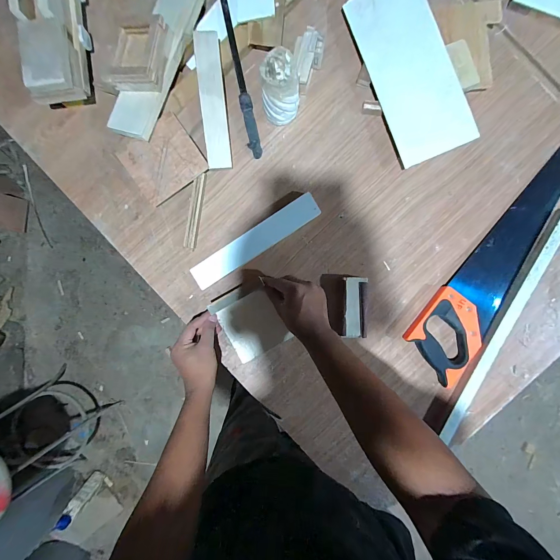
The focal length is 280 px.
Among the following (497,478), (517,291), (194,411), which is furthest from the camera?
(497,478)

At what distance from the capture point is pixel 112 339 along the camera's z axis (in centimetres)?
128.7

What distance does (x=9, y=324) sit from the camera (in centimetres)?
131.0

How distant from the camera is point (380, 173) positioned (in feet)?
1.69

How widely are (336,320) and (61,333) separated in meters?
1.41

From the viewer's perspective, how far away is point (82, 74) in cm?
49.1

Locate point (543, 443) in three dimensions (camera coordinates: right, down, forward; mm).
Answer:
(1188, 737, 1258)

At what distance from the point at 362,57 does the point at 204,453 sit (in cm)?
70.5

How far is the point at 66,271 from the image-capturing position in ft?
4.23

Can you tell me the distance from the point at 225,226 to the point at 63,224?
3.952 feet

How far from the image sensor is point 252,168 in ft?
1.71

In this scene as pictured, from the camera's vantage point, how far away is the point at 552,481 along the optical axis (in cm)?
126.0

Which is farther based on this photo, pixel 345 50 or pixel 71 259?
pixel 71 259

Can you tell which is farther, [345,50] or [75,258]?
[75,258]

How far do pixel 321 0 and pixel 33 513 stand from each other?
1.87m

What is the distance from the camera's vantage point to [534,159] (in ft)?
1.67

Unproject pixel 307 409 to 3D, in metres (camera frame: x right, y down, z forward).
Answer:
(0.052, 0.244, 0.525)

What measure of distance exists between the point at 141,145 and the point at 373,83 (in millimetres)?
425

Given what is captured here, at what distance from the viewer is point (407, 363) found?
0.51 metres

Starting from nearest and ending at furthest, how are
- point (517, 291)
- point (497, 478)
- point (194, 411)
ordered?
point (194, 411)
point (517, 291)
point (497, 478)

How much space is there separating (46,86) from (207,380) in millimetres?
556

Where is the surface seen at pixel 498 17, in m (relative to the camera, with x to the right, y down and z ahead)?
(0.385, -0.462, 0.490)

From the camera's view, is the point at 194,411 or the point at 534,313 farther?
the point at 534,313
